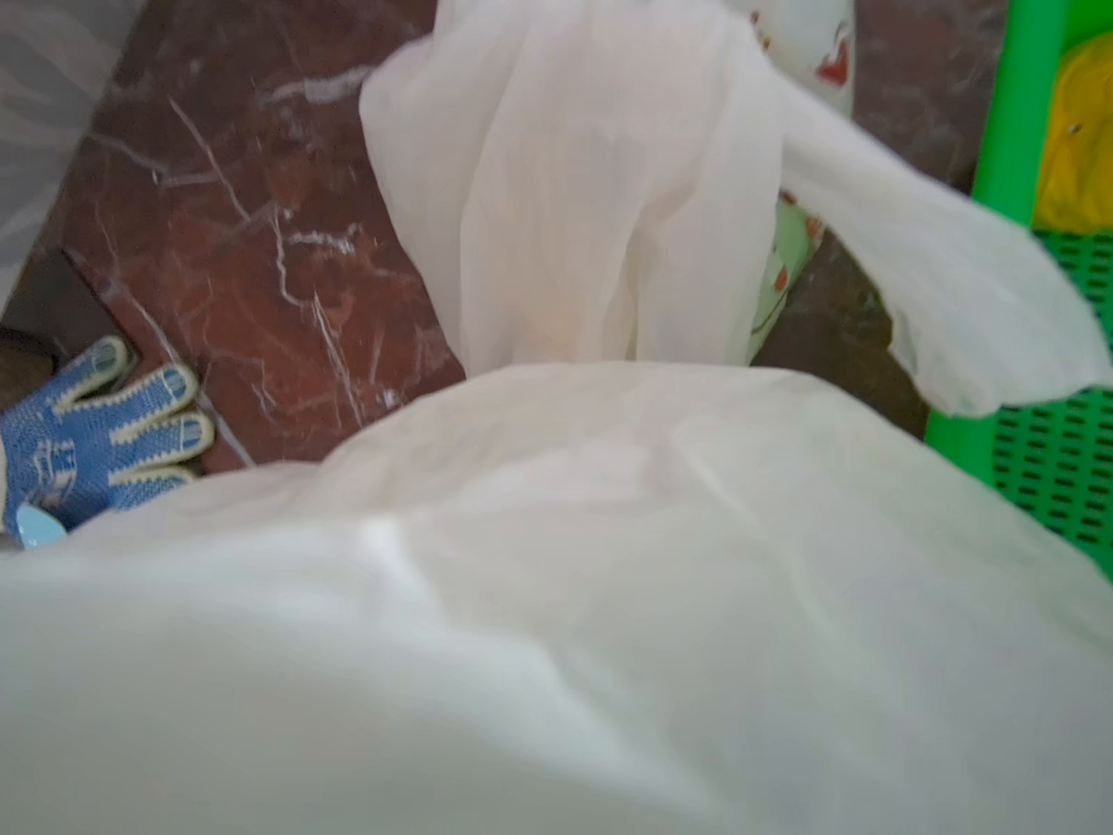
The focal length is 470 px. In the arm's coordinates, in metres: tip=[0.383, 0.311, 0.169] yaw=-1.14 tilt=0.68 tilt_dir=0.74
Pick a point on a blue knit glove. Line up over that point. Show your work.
Blue knit glove: at (88, 441)
Spot straight below the gripper: (647, 581)
Error right in the picture ≈ -0.393 m
Error up in the picture ≈ 0.075 m
Picture right, in the arm's axes = (cos(yaw), sin(yaw)) = (cos(-1.14), sin(-1.14)) = (0.418, -0.909)
Picture up, in the arm's axes = (-sin(yaw), cos(yaw)) = (0.909, 0.418)
Move = error right × picture right + error up × picture up = -0.393 × (0.418, -0.909) + 0.075 × (0.909, 0.418) = (-0.096, 0.389) m
Goal = tip + move = (0.383, 0.311) + (-0.096, 0.389) = (0.287, 0.700) m
Distance to move = √((-0.096)² + 0.389²) = 0.401 m
Already lined up (within 0.02 m)? 0.401 ≥ 0.02, so no
